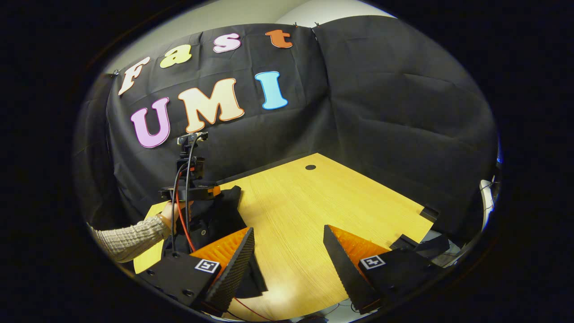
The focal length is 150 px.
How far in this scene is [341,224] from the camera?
1.124ft

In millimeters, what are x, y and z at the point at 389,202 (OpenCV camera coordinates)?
(329, 95, 360)

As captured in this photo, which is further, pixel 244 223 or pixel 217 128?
pixel 217 128

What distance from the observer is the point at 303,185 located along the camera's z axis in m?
0.564

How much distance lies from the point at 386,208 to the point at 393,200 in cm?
5.1

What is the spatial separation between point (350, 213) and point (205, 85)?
97.5 cm

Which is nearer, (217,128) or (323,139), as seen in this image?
(217,128)

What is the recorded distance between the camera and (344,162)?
1072 mm

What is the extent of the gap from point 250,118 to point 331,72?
26.33 inches

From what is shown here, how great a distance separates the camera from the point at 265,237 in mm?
357

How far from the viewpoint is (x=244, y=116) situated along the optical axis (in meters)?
0.768

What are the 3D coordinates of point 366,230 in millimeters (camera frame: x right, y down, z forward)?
(206, 155, 300)

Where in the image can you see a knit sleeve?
[129, 240]

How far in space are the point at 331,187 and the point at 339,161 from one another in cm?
68.0

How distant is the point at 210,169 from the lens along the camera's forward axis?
2.655 feet

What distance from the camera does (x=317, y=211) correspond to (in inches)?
16.39

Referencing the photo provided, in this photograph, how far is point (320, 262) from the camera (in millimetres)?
256

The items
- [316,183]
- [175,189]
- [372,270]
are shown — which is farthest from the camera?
[316,183]
